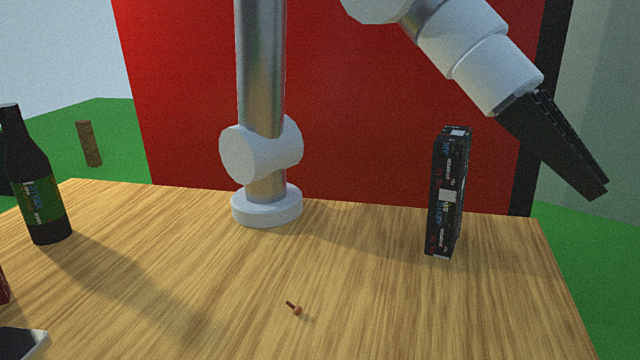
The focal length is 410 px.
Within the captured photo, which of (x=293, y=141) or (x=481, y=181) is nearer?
(x=293, y=141)

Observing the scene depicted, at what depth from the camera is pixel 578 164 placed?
34.4cm

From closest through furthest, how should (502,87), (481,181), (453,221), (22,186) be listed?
(502,87) → (453,221) → (22,186) → (481,181)

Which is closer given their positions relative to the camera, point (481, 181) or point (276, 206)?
point (276, 206)

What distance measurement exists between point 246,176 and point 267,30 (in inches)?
9.10

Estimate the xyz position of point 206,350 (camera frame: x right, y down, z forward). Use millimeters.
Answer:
(-130, 194, 463)

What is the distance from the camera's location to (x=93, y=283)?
58.1 centimetres

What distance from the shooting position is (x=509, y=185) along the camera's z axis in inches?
38.04

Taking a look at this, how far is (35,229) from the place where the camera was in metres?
0.666

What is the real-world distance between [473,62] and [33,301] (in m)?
0.622

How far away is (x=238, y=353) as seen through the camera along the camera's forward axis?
1.498 feet

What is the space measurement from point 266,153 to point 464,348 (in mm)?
395

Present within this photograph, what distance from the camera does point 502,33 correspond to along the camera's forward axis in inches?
15.26

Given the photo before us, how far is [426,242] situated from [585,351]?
0.229 m

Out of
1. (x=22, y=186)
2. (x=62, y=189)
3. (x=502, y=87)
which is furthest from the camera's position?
(x=62, y=189)

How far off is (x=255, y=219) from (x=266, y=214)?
23 millimetres

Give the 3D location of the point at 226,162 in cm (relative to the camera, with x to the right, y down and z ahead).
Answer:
(-16.1, -3.0, 69.9)

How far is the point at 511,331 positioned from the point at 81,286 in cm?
57.3

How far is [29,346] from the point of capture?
0.468m

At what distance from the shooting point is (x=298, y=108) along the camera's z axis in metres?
1.023

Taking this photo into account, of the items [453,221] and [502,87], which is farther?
[453,221]

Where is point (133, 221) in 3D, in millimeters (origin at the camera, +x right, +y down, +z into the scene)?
(-340, 76, 742)

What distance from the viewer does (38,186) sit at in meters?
0.644
